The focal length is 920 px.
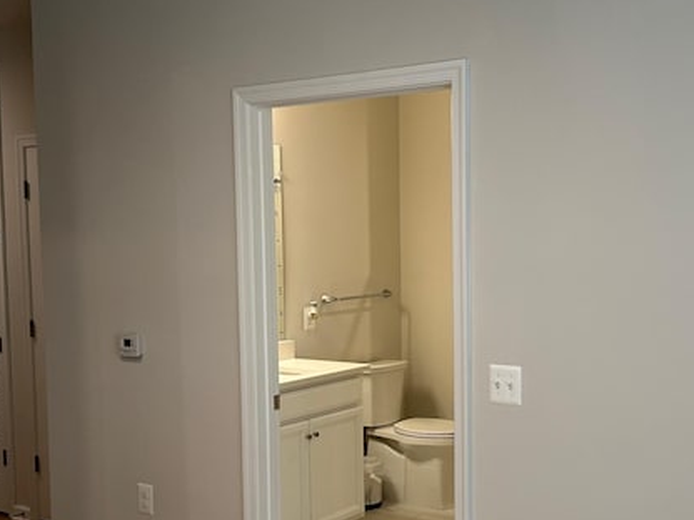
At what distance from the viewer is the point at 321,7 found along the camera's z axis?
307cm

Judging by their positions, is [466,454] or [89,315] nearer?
[466,454]

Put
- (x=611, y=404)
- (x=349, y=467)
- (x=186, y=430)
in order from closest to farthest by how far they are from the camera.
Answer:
(x=611, y=404), (x=186, y=430), (x=349, y=467)

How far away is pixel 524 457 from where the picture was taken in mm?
2649

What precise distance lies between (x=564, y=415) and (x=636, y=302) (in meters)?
0.39

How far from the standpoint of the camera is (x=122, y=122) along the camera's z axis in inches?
144

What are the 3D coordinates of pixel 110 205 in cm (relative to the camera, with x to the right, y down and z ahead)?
(-92, -21, 370)

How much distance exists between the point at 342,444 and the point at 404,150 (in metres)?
1.91

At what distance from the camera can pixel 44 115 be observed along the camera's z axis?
393cm

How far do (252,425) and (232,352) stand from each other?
274mm

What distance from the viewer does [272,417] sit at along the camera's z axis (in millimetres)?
3329

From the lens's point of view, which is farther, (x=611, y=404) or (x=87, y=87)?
(x=87, y=87)

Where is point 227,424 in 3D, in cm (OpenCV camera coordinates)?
(-43, 60, 337)

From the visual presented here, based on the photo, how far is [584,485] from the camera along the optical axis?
2.53m

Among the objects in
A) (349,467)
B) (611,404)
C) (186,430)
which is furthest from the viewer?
(349,467)

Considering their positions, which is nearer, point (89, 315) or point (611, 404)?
point (611, 404)

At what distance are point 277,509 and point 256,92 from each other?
1491 millimetres

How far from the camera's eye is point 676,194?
7.77 feet

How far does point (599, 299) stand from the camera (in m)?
2.50

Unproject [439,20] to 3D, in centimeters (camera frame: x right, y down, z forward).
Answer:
(28, -72, 280)

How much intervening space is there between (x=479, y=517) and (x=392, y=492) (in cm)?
232

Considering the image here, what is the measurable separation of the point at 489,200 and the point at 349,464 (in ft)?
6.81

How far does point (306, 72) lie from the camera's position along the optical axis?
10.2ft
